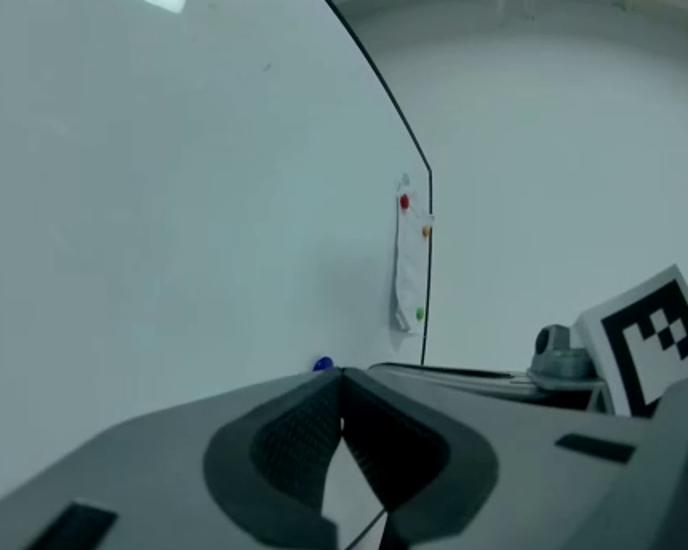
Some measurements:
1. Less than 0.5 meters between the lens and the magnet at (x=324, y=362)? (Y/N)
Y
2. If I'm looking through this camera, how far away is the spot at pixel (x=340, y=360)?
0.278 meters
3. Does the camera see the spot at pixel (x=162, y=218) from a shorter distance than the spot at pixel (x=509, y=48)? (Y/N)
Y
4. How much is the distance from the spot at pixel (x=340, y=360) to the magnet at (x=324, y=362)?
0.041 meters
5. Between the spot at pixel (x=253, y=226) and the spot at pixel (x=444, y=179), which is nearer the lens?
The spot at pixel (x=253, y=226)
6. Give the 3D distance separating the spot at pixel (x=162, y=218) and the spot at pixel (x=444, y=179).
0.946 meters
